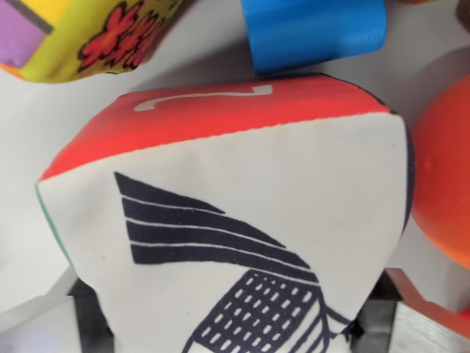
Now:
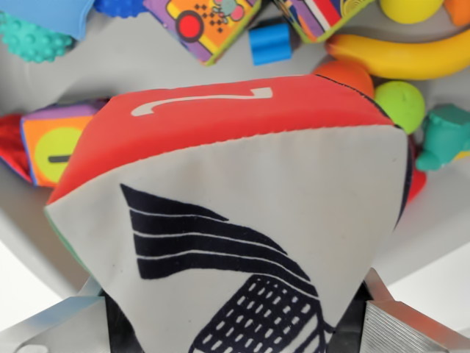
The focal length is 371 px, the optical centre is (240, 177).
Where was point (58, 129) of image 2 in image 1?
out of view
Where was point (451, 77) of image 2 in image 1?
out of view
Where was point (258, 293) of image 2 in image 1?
moved
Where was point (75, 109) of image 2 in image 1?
out of view
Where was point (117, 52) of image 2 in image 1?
out of view
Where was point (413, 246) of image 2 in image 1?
out of view
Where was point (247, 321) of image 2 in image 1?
moved
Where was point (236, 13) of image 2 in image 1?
out of view
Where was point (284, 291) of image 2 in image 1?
moved
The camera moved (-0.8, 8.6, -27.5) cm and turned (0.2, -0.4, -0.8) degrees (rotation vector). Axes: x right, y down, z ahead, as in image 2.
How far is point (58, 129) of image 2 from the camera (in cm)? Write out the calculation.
Match in image 1: out of view, so can't triangulate
Depth by eye ≈ 37.2 cm
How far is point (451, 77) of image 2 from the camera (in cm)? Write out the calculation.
Match in image 1: out of view, so can't triangulate
Depth by eye ≈ 41.6 cm
